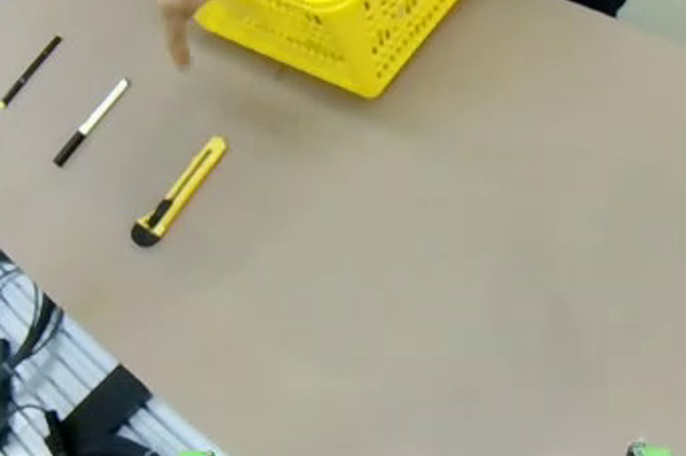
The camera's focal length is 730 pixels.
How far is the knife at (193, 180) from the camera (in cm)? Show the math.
True size ≈ 14.5 cm
Edges: (136, 245), (226, 144)
Size in pixels = √((226 − 136)² + (245 − 144)²) = 135 px
Depth = focal length × true size ÷ size in pixels = 730 × 14.5 ÷ 135 = 78.4 cm
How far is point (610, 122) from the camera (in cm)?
70.5
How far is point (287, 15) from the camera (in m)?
0.663
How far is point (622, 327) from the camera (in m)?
0.612
